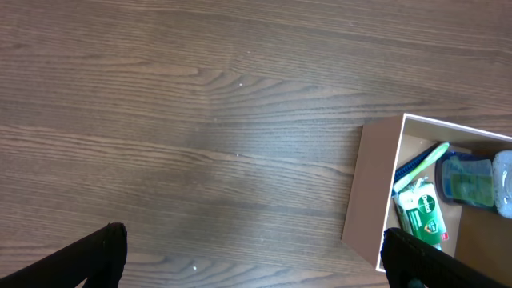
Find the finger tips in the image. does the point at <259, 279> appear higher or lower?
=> lower
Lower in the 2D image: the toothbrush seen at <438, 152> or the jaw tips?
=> the jaw tips
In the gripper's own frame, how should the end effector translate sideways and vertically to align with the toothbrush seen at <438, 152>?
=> 27.6 centimetres right, then 11.1 centimetres down
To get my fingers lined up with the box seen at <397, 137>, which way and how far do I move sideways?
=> 16.8 centimetres right
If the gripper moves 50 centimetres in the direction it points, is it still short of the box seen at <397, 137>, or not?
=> no
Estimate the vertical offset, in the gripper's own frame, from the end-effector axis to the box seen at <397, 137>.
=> 5.6 centimetres down
